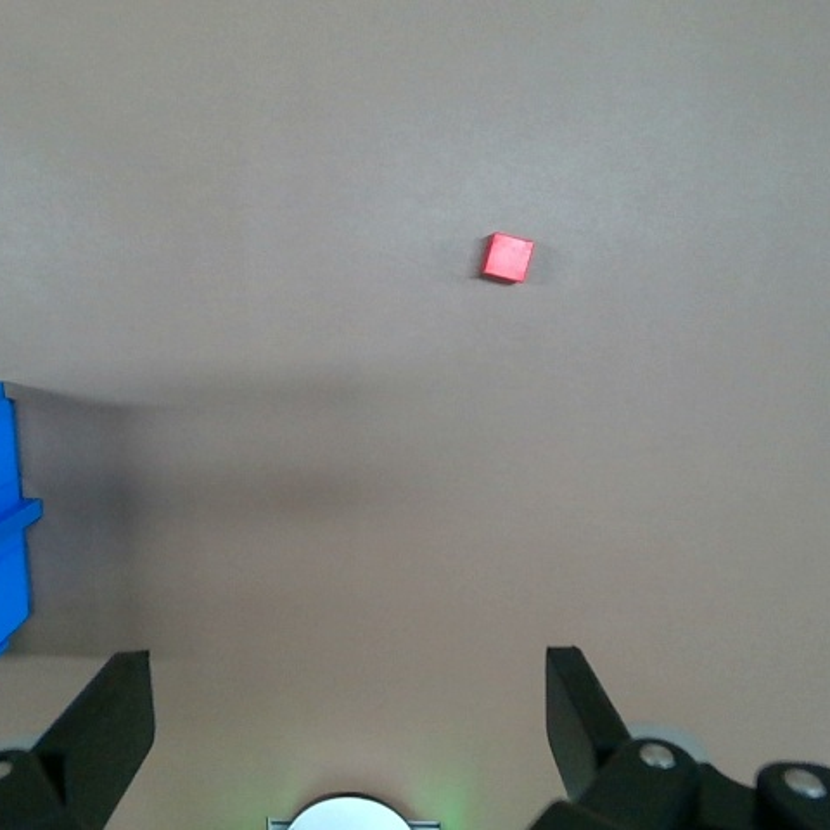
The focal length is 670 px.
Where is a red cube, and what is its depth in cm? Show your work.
Pixel: (507, 251)
Opposite edges: (502, 281), (513, 238)
Size in the image = sqrt((513 - 502)^2 + (281 - 238)^2) = 44 px
Real size: about 3.8 cm
Depth = focal length * real size / size in the image = 670 * 3.8 / 44 = 57.9 cm
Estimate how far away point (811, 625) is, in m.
0.66
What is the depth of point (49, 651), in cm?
68.2
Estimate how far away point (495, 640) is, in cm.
67.0
